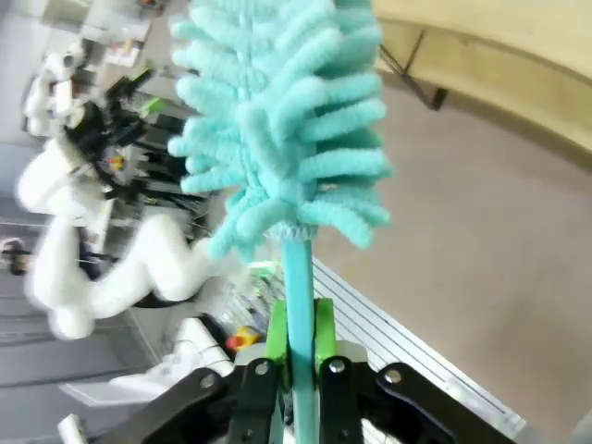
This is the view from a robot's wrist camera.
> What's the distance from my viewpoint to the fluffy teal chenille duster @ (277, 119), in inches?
roughly 3.5 in
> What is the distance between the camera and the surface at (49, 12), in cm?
roughly 353.8 cm
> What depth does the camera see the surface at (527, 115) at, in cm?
roughly 35.7 cm
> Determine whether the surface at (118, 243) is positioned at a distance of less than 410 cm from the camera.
yes
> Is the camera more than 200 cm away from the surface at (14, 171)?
yes
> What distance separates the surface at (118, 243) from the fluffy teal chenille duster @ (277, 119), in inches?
roughly 102.4 in
